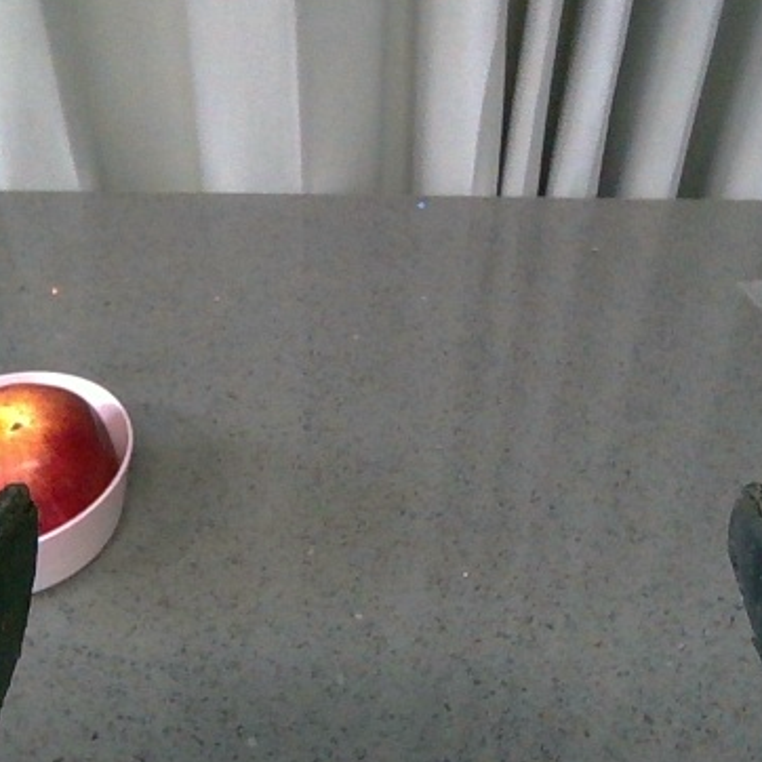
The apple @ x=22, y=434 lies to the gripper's left.
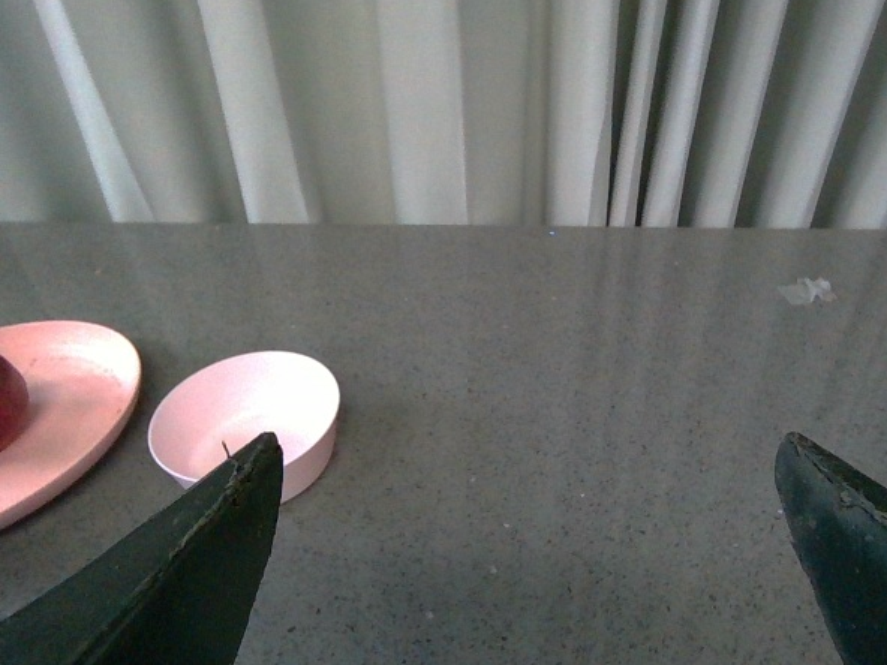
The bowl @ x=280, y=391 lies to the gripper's left.
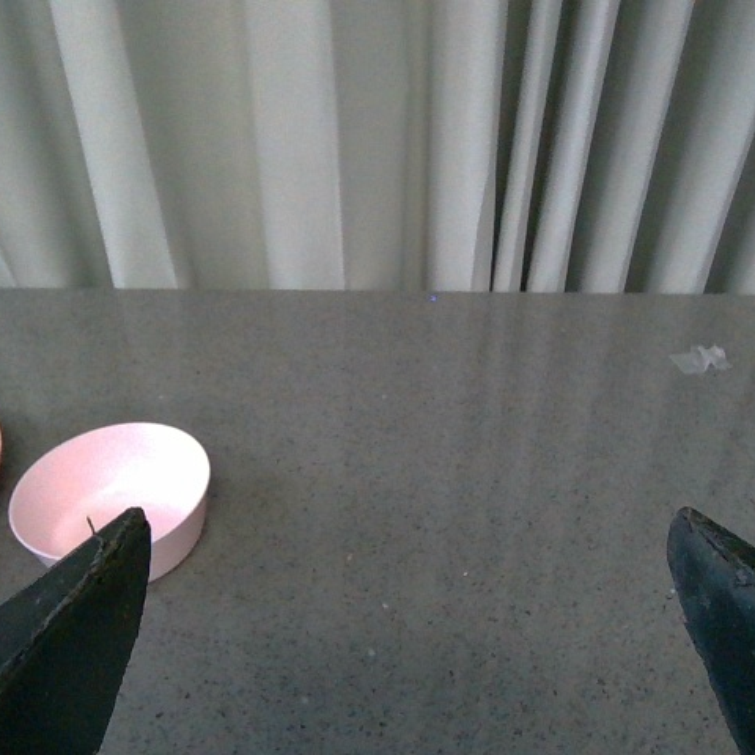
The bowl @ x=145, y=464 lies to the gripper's left.
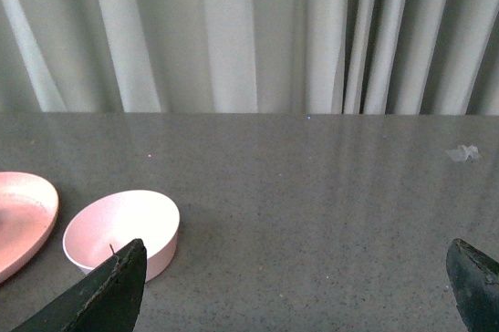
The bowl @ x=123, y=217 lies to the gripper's left.
